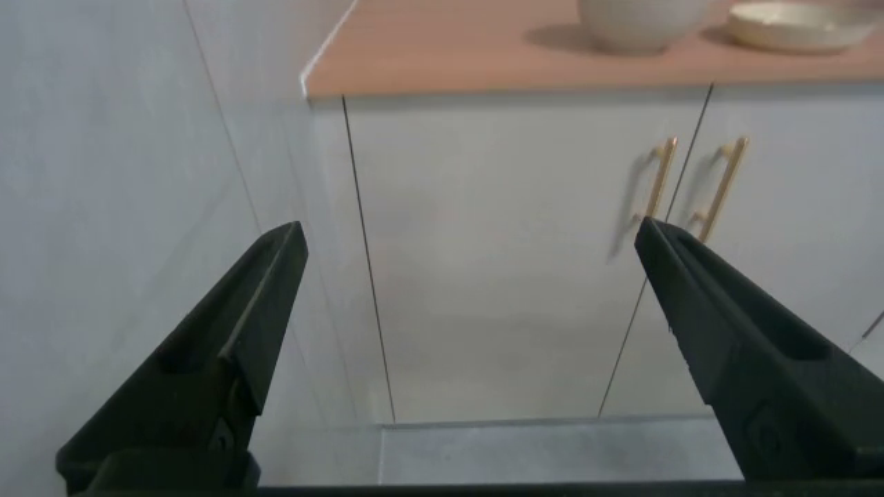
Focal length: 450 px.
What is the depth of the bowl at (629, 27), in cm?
44.6
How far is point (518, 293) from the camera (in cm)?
64.5
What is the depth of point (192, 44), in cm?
24.7
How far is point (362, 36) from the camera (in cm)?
53.8
